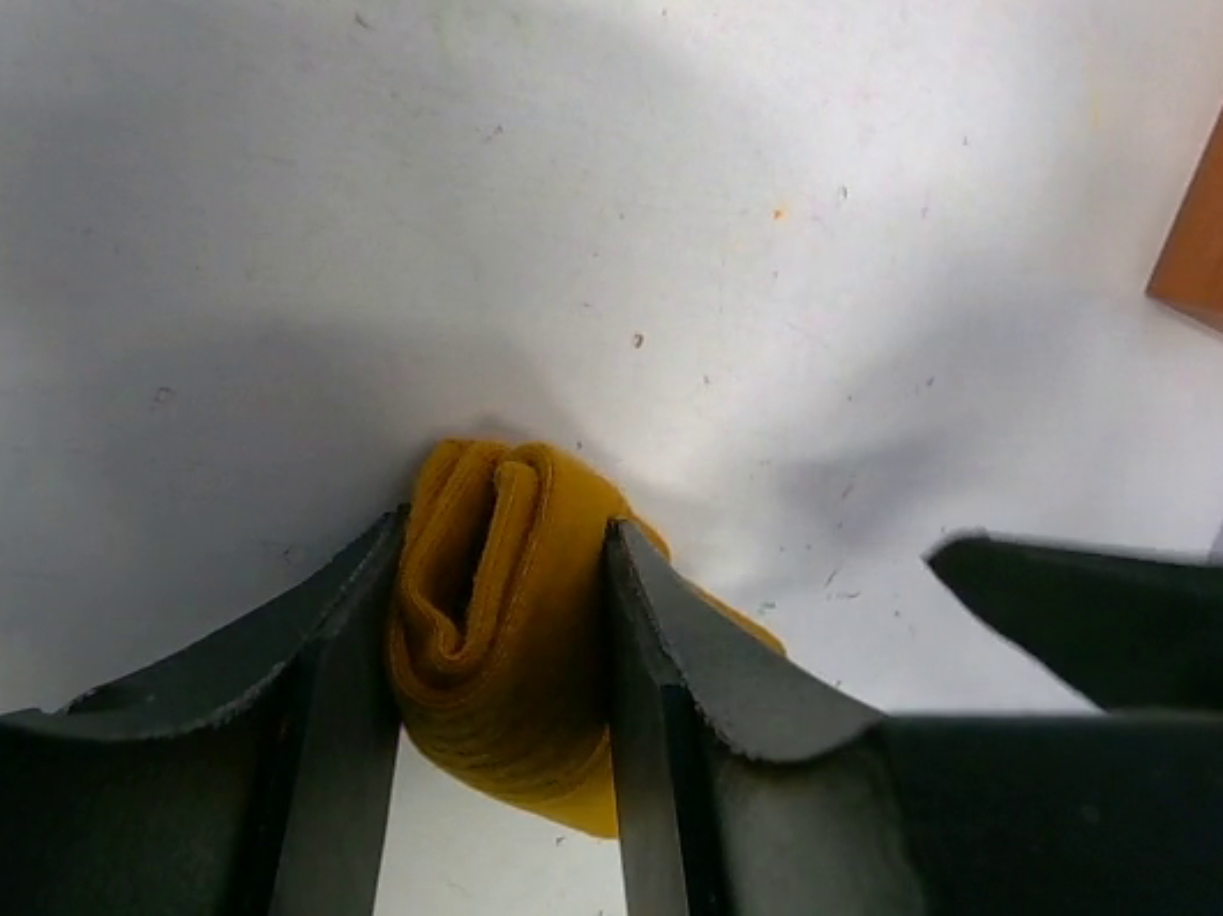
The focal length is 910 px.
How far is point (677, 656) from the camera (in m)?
0.088
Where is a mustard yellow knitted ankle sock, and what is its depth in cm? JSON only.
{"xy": [497, 628], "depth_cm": 12.2}
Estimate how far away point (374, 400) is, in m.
0.141
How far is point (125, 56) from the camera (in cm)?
10.2
